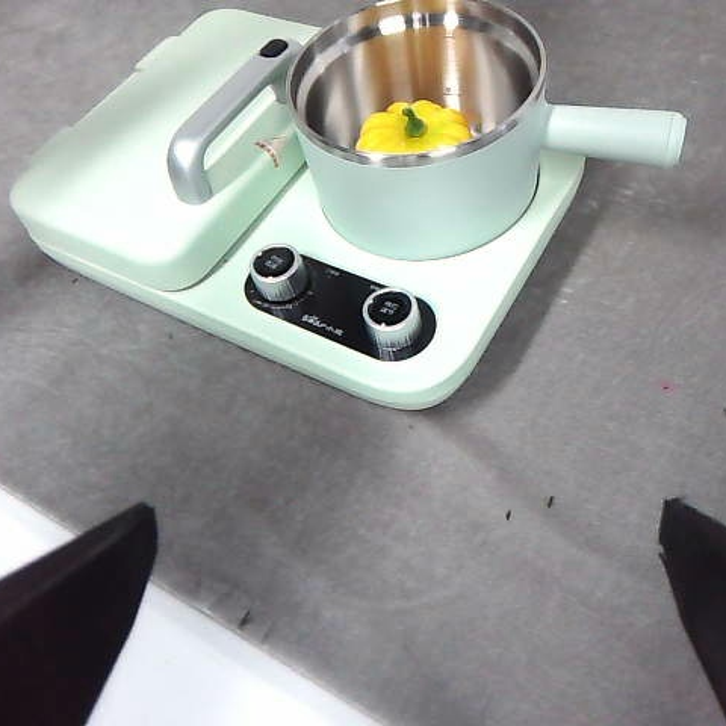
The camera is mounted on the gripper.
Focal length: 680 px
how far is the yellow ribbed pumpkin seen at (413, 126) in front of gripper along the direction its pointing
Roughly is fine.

35 centimetres

